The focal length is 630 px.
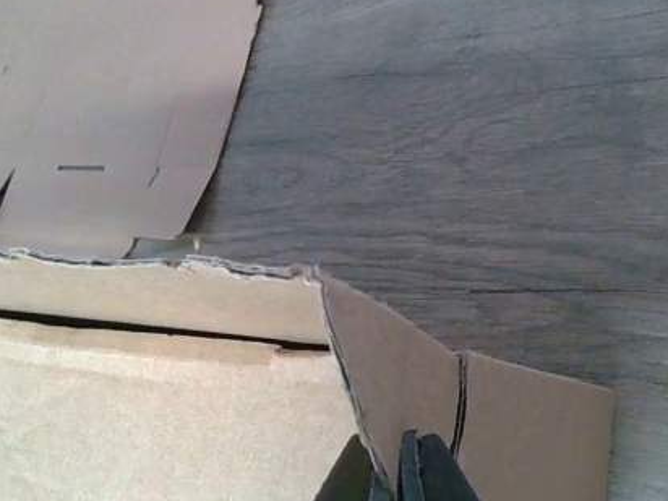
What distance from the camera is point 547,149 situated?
32.3 cm

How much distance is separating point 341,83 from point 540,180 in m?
0.15

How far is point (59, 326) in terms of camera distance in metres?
0.17

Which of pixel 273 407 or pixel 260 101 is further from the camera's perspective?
pixel 260 101

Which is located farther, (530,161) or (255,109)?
(255,109)

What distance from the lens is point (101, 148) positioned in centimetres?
52.0

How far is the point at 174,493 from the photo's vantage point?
139 millimetres

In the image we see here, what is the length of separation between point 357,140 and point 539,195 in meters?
0.12

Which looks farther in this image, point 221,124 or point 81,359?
point 221,124

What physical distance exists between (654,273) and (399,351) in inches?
8.91

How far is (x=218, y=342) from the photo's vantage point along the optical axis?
0.469ft

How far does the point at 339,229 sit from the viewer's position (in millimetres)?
377

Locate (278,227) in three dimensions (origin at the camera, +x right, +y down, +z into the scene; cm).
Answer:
(-3.4, -1.5, 40.3)

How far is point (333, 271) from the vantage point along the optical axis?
0.37 meters

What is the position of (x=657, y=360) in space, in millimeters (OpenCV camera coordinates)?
(142, 48, 267)

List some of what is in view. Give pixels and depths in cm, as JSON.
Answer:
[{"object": "paper box", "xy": [111, 420], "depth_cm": 15.2}]

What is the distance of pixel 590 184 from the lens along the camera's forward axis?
306 millimetres

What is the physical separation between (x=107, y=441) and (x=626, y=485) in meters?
0.21
